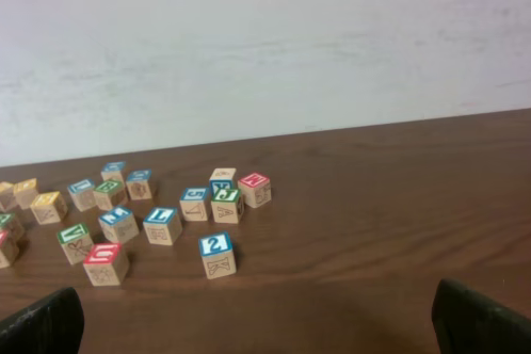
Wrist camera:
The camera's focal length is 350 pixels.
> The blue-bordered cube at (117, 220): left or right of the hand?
Confirmed: left.
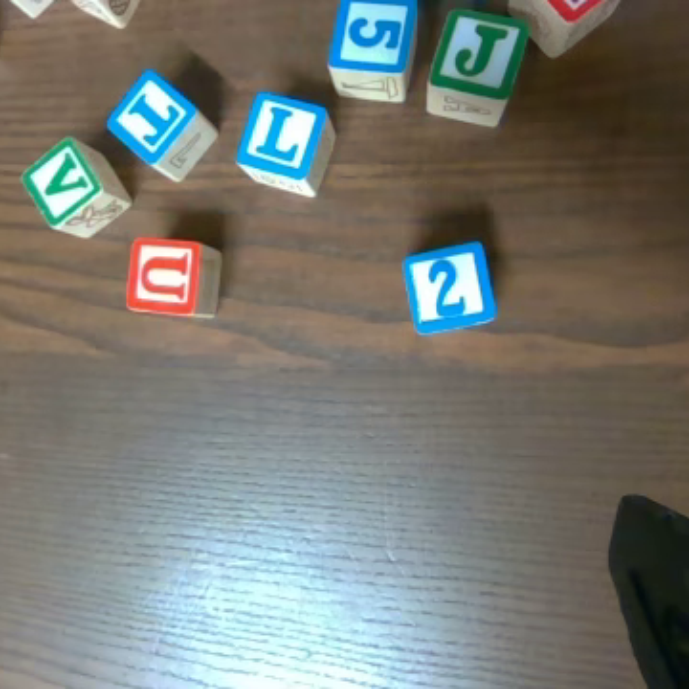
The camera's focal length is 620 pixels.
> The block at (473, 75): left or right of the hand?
Confirmed: right.
